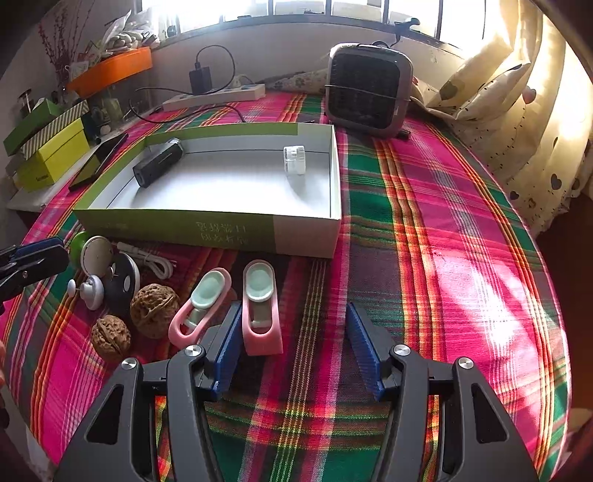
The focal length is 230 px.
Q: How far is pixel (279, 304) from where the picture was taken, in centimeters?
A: 12.9 centimeters
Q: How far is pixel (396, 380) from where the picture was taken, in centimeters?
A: 6.3 centimeters
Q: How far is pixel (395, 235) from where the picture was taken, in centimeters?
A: 16.3 centimeters
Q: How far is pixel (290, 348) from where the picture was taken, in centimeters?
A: 11.3 centimeters
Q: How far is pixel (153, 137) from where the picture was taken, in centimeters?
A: 22.7 centimeters
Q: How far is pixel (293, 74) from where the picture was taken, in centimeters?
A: 43.6 centimeters
